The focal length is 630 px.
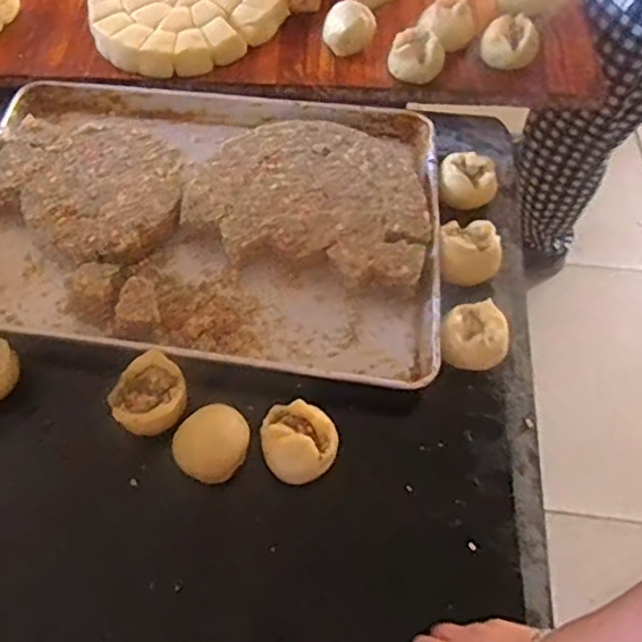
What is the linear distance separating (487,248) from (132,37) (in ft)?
1.886

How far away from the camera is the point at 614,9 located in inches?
38.83

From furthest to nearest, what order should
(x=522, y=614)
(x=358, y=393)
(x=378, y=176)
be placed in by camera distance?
1. (x=378, y=176)
2. (x=358, y=393)
3. (x=522, y=614)

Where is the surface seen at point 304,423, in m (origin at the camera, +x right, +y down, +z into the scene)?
(-0.020, 0.102, 0.662)

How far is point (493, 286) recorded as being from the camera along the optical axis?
806 mm

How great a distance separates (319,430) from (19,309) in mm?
392

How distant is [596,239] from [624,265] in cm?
8.9

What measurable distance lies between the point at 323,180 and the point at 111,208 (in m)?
0.270

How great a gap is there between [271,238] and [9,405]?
1.208 ft

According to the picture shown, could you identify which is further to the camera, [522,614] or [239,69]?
[239,69]

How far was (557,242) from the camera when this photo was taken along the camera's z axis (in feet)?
5.085

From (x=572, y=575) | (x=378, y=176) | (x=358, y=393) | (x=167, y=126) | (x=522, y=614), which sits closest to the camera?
(x=522, y=614)

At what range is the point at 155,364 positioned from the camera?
2.183 ft

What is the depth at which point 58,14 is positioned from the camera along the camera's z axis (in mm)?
946

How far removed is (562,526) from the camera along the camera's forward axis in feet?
4.505

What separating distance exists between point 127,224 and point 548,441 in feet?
3.447

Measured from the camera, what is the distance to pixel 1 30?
90.9 cm

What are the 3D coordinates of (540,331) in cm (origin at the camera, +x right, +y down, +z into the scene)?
(50.4, 1.6, 160.3)

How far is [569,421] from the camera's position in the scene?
58.63 inches

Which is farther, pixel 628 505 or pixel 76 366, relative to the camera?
pixel 628 505

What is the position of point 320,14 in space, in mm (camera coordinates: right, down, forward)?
(0, -480, 953)

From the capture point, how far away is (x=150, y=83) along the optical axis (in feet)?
2.864

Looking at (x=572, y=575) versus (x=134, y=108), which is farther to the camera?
(x=572, y=575)
